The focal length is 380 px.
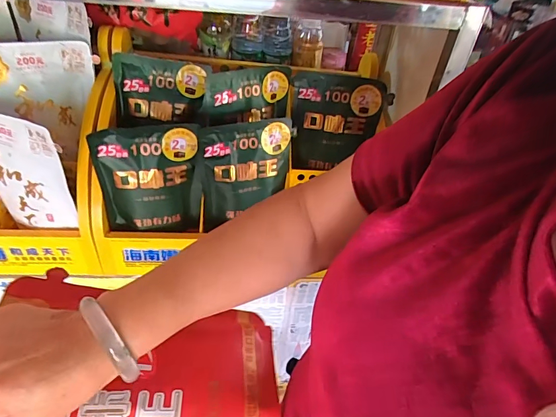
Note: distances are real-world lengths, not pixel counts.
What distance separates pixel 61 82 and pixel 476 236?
25.99 inches

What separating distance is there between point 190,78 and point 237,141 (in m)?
0.15

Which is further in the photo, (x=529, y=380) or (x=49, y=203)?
(x=49, y=203)

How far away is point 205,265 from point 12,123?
399 mm

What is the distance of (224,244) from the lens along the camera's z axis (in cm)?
31.3

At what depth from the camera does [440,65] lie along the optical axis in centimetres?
49.7

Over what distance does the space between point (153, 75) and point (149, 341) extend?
1.613 feet

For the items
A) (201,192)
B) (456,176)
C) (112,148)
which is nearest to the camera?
(456,176)

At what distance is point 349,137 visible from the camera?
696 millimetres

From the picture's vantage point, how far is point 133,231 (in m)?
0.62

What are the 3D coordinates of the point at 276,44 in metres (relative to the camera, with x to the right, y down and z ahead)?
(-0.004, -0.347, 0.804)

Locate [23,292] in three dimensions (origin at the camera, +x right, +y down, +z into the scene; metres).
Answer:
(-0.232, 0.076, 0.345)

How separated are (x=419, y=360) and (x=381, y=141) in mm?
152

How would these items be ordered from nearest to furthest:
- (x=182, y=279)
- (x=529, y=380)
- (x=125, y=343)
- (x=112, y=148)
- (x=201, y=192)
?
(x=529, y=380)
(x=125, y=343)
(x=182, y=279)
(x=112, y=148)
(x=201, y=192)

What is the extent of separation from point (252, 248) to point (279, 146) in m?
0.35

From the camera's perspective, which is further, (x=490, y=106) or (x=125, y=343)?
(x=125, y=343)

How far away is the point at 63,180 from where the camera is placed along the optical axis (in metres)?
0.56

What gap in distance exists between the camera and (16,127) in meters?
0.52

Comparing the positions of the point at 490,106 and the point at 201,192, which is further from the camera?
the point at 201,192

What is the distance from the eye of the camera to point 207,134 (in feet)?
1.87

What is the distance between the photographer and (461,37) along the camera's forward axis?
466 millimetres

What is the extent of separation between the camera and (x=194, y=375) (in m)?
0.32

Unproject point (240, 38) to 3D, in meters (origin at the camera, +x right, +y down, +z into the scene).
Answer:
(-0.077, -0.354, 0.790)
